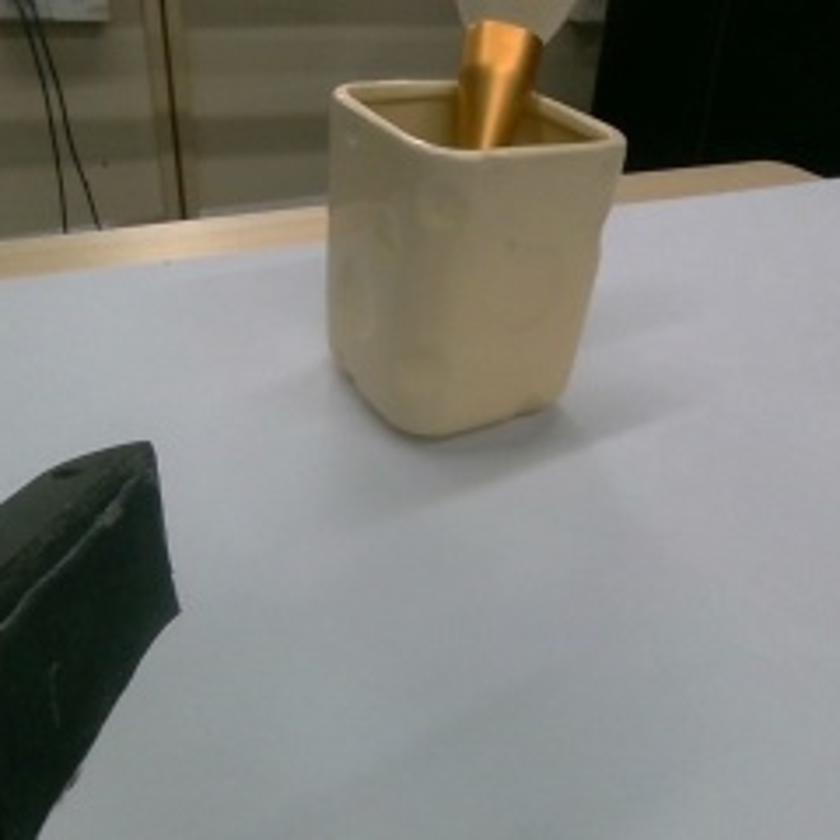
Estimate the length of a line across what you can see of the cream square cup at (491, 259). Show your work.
Physical size ≈ 9.5 cm
Edges: (330, 259), (596, 259)
Size in pixels = 596 - 330 = 266 px
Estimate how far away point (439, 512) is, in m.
0.255
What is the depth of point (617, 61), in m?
1.360
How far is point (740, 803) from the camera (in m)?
0.184
